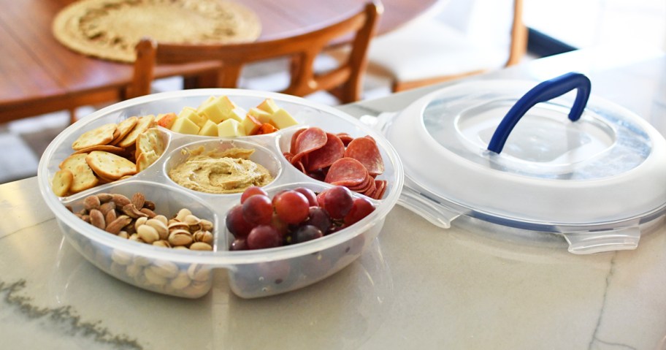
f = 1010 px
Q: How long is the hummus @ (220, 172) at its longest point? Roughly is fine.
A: 9 cm
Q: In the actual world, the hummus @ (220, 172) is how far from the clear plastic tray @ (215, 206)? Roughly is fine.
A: 5 cm
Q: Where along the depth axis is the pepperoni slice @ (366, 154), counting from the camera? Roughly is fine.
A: 90 cm
